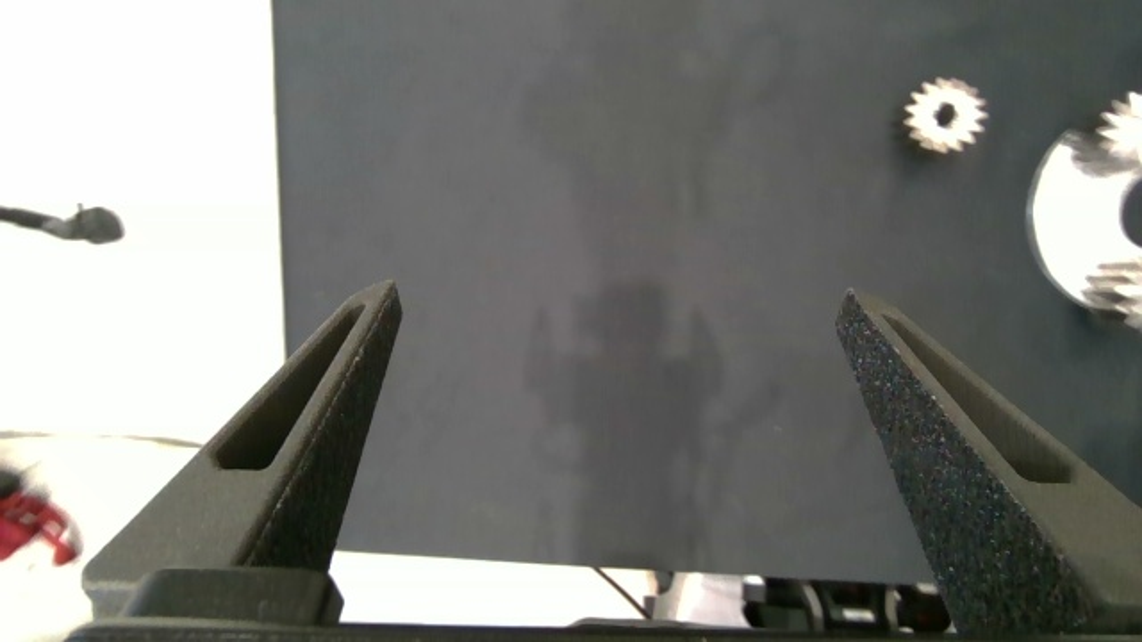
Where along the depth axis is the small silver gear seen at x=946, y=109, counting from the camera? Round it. 35 centimeters
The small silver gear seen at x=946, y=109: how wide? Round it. 4 centimeters
